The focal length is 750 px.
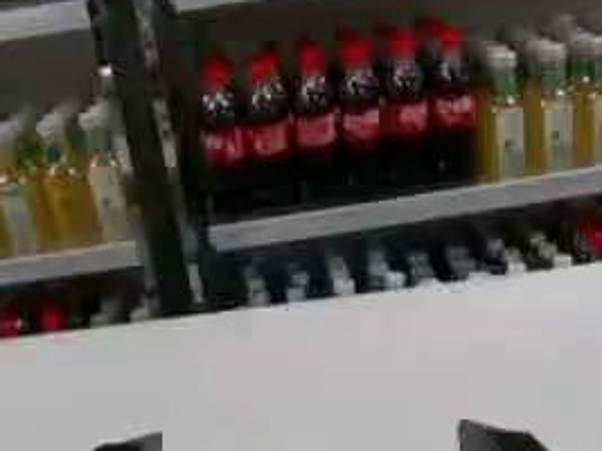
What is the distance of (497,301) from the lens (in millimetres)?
605

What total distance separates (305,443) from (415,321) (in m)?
0.182

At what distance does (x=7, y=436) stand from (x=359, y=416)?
24.1 cm

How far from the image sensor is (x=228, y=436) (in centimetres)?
46.1

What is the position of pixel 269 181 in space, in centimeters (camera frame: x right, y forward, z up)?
(-5.0, 117.6, 6.6)

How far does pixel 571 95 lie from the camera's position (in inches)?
45.11

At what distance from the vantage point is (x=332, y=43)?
1371 millimetres

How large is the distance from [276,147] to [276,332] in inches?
23.17

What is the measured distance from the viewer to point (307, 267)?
1350 millimetres

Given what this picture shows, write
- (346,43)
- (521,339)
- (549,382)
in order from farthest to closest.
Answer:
(346,43) > (521,339) > (549,382)

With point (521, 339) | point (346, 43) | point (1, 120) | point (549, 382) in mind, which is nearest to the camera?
point (549, 382)

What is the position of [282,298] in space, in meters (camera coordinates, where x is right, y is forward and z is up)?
(-0.032, 1.283, -0.127)

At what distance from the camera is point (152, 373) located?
22.17 inches

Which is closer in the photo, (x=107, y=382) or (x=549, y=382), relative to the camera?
(x=549, y=382)

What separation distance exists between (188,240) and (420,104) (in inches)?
15.83

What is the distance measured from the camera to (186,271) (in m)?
1.087

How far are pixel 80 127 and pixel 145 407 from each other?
759 millimetres

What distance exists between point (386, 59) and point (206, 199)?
347 millimetres

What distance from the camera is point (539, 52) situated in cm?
113.5

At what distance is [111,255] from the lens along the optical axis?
3.754 feet

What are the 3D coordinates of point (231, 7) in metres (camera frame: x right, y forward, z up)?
(-0.125, 1.363, 0.383)

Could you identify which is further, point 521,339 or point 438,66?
point 438,66

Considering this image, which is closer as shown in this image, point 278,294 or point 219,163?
point 219,163
